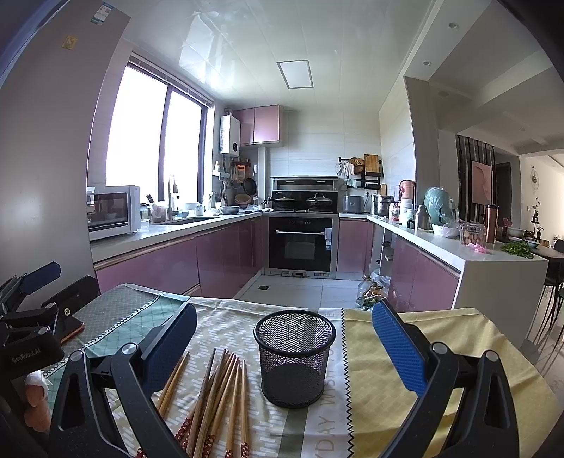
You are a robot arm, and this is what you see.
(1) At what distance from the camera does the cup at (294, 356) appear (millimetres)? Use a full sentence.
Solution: Looking through the camera, the cup at (294, 356) is about 184 mm away.
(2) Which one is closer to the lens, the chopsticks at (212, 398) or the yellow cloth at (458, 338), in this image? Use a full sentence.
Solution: Of the chopsticks at (212, 398) and the yellow cloth at (458, 338), the one in front from the camera's view is the chopsticks.
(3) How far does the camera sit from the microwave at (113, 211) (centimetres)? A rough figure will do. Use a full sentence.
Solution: The microwave at (113, 211) sits 81 cm from the camera.
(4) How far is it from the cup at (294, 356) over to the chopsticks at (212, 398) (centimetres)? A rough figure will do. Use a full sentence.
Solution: The distance of the cup at (294, 356) from the chopsticks at (212, 398) is about 13 cm.
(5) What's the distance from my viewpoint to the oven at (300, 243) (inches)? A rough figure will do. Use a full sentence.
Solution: The oven at (300, 243) sits 102 in from the camera.
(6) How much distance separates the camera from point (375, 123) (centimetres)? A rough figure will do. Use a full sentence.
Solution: Point (375, 123) is at a depth of 257 cm.
